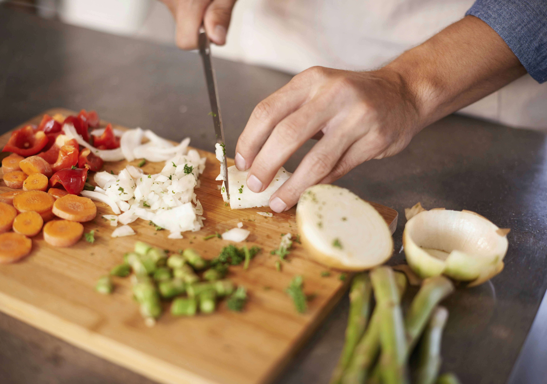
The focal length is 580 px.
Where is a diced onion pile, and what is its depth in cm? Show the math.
Location: (156, 193)
Endpoints: (82, 194), (198, 186)
Apparent size = sqrt((198 - 82)^2 + (194 - 186)^2) = 116 px
Physical size: about 10.2 cm
Depth = focal length * physical size / apparent size = 580 * 10.2 / 116 = 51.0 cm
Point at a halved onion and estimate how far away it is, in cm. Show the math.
Location: (454, 245)
Endpoints: (402, 235), (504, 254)
Apparent size = sqrt((504 - 402)^2 + (254 - 235)^2) = 104 px
Physical size: about 7.9 cm
Depth = focal length * physical size / apparent size = 580 * 7.9 / 104 = 44.1 cm
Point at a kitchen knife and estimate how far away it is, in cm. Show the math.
Location: (213, 97)
Endpoints: (202, 27), (228, 200)
Apparent size = sqrt((228 - 202)^2 + (200 - 27)^2) = 175 px
Physical size: about 16.2 cm
Depth = focal length * physical size / apparent size = 580 * 16.2 / 175 = 53.7 cm
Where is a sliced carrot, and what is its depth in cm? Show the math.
Location: (75, 208)
Endpoints: (53, 205), (96, 211)
Apparent size = sqrt((96 - 53)^2 + (211 - 205)^2) = 43 px
Physical size: about 3.7 cm
Depth = focal length * physical size / apparent size = 580 * 3.7 / 43 = 49.9 cm
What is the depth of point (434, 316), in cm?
40.2
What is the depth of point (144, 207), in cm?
50.9
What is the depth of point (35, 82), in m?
0.75
